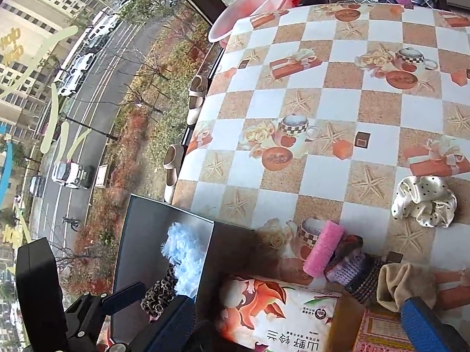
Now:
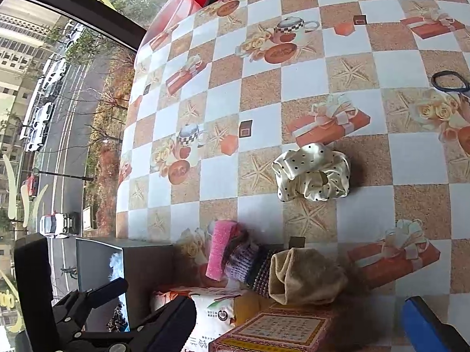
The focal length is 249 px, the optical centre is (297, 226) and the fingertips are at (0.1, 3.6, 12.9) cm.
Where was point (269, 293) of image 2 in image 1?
[377, 299]
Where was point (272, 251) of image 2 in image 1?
[376, 261]
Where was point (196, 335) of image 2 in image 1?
[279, 330]
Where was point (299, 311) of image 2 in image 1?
[398, 320]
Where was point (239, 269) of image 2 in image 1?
[346, 272]
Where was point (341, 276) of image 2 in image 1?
[434, 295]
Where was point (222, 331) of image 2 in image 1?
[315, 329]
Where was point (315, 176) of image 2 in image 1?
[429, 204]
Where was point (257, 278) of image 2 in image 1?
[363, 284]
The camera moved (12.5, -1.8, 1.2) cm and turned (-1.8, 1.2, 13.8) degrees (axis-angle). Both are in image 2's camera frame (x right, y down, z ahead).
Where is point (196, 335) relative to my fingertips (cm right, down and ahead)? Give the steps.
Same point in image 1: (279, 330)
Lens distortion: too large to triangulate
Depth by eye ~ 26.4 cm
Right of the camera ~ -12.3 cm
Down from the camera ~ 13.4 cm
Offset = (right, down, depth) - fingertips = (-12.3, 13.4, 26.4) - (0.1, 3.6, 12.9) = (-12.4, 9.8, 13.5) cm
If I closed now, would that point be between the fingertips? no
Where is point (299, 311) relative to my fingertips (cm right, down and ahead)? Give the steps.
Same point in image 1: (398, 320)
Lens distortion: too large to triangulate
Depth by eye ~ 23.7 cm
Right of the camera ~ 0.2 cm
Down from the camera ~ 8.5 cm
Offset = (right, down, depth) - fingertips = (0.2, 8.5, 23.7) - (0.1, 3.6, 12.9) = (0.1, 4.9, 10.8) cm
If I closed now, would that point be between the fingertips? no
